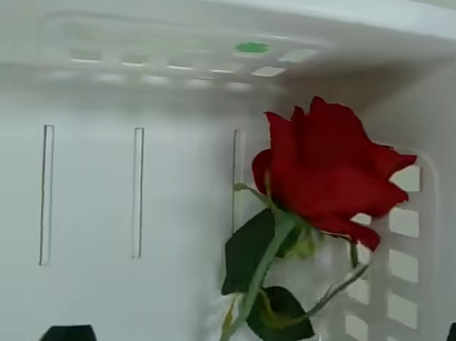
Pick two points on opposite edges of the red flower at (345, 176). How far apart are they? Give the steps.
Physical size ≈ 7.7 cm
Edges: (270, 128), (393, 206)
Apparent size = √((393 - 270)² + (206 - 128)²) = 146 px
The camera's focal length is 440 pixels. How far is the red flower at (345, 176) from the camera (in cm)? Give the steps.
Distance = focal length · physical size / apparent size = 440 · 7.7 / 146 = 23.2 cm
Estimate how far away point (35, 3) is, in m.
0.15
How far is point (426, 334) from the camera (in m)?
0.23
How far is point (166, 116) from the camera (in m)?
0.26
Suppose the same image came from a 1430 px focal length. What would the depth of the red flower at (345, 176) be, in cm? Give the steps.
Distance = focal length · physical size / apparent size = 1430 · 7.7 / 146 = 75.4 cm
